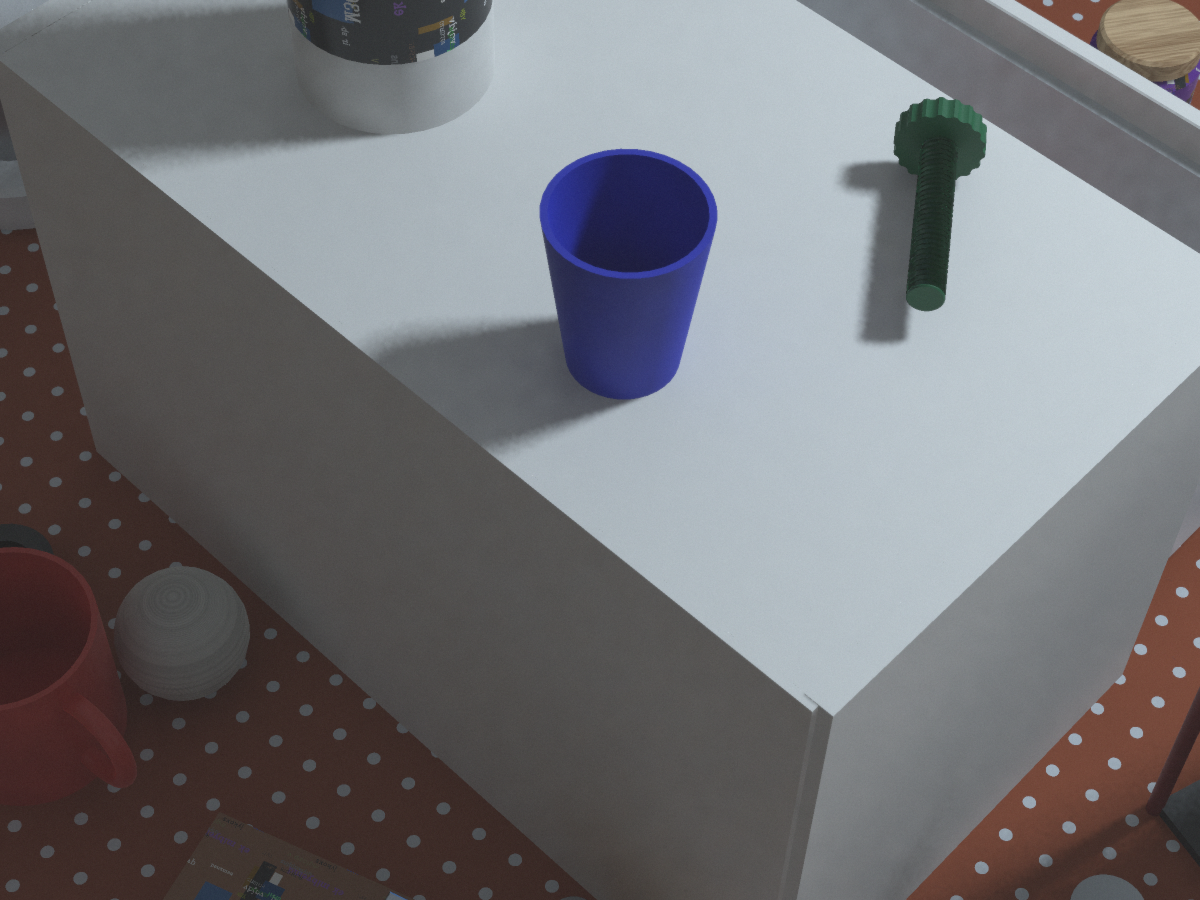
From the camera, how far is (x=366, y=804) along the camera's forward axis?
1.07m

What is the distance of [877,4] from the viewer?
1.29 m

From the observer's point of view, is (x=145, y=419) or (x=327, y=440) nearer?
(x=327, y=440)

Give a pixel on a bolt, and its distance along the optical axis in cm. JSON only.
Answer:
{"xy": [937, 161], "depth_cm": 89.9}

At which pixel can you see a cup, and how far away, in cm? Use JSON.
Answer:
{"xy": [626, 233], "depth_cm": 84.8}

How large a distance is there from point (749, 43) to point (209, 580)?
1.219 feet

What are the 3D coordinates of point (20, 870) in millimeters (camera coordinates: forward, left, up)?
(1047, 277, -201)

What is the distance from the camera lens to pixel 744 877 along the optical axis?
2.950 ft

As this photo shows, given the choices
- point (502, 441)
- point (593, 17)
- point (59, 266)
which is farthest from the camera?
point (59, 266)

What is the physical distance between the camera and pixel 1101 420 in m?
0.85

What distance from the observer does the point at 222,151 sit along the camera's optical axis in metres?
0.93

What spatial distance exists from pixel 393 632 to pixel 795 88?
12.33 inches

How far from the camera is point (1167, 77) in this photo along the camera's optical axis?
4.159 ft

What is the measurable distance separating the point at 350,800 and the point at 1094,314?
437mm

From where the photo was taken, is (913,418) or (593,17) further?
(593,17)

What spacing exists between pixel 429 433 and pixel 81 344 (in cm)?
31.8

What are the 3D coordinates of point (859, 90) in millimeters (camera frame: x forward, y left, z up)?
(961, -114, 158)

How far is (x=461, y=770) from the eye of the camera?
1074mm

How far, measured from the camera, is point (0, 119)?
1258 mm
